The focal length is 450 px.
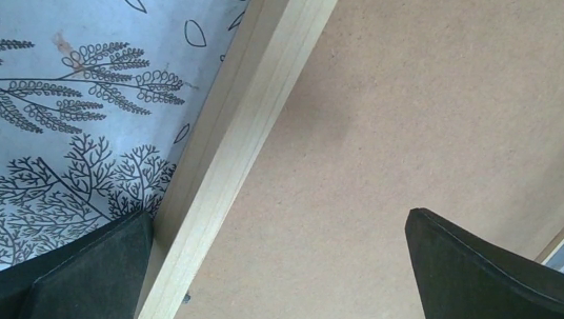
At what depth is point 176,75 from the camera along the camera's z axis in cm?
12.5

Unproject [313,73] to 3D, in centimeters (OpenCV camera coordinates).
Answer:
(1.0, -2.7, 14.3)

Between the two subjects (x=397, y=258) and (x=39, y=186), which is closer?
(x=39, y=186)

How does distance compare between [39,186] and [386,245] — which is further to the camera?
[386,245]

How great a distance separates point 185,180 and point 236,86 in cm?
3.4

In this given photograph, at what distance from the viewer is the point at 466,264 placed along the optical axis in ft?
0.33

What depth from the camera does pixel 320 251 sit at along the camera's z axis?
210 millimetres

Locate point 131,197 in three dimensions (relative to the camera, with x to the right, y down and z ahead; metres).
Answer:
(-0.047, 0.012, 0.143)

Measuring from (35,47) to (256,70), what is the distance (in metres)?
0.05

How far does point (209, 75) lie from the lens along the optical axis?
130 millimetres

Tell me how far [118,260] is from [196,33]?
6.4cm

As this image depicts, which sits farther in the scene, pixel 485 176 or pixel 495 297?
pixel 485 176

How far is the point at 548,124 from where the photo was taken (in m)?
0.27

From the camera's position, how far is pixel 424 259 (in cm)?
13.0

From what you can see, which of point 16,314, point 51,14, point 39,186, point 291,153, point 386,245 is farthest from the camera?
point 386,245

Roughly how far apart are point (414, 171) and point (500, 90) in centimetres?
5.6

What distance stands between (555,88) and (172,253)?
218 mm

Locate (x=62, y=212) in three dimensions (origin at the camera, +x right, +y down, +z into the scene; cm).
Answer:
(-6.4, 1.5, 13.2)

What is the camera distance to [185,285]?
159 mm

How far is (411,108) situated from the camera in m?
0.18

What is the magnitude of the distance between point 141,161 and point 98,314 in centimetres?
4.6

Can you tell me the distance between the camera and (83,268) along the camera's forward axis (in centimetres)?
10.0

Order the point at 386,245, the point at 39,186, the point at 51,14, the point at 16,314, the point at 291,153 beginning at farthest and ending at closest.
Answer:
1. the point at 386,245
2. the point at 291,153
3. the point at 39,186
4. the point at 51,14
5. the point at 16,314
